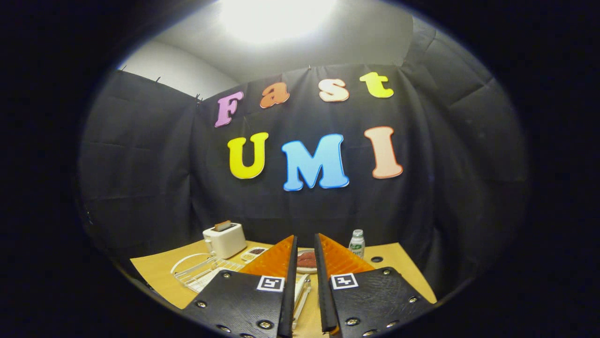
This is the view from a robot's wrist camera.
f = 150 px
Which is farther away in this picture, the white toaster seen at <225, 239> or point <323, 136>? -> The farther one is point <323, 136>.
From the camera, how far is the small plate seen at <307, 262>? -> Roughly 54.3cm.
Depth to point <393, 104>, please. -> The camera is 74.4cm from point <393, 104>.
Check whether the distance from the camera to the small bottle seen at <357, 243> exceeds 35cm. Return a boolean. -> true
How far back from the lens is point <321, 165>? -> It's 81.3cm away.
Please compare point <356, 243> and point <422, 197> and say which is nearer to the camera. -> It looks like point <356, 243> is nearer.
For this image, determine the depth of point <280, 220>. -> It's 83.0cm away.
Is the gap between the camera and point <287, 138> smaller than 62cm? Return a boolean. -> false
